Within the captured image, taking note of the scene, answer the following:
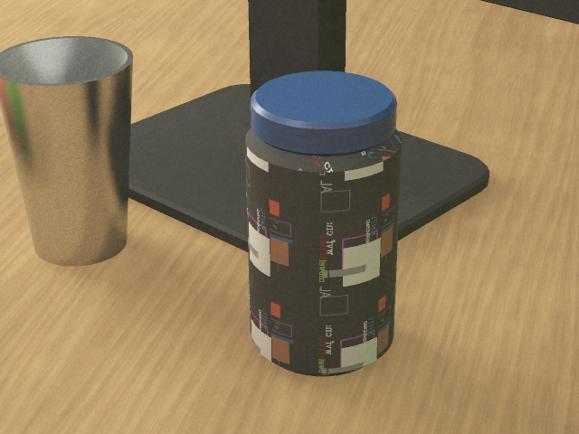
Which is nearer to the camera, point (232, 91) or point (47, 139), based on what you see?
point (47, 139)

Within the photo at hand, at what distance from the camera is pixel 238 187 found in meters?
0.694

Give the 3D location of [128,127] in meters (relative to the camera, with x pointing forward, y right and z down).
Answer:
(0.620, -0.084, -0.047)

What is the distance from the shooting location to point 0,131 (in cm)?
79.3

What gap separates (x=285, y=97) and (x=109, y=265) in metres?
0.176

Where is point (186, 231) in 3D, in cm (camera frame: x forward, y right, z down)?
(66.9, -5.8, 0.8)

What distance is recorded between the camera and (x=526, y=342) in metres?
0.569

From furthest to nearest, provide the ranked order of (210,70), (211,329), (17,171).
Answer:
1. (210,70)
2. (17,171)
3. (211,329)

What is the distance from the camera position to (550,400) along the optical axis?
0.528 meters

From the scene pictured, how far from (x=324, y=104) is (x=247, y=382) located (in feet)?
0.438

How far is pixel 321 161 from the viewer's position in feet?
1.610

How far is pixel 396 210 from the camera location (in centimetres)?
52.4

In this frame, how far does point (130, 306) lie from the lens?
60.0 centimetres

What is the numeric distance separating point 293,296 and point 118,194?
14.8 centimetres

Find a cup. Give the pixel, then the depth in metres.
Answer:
(71, 143), 0.594 metres

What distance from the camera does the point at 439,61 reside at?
35.57 inches

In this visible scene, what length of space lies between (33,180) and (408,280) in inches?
7.88

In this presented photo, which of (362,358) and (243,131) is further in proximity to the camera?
(243,131)
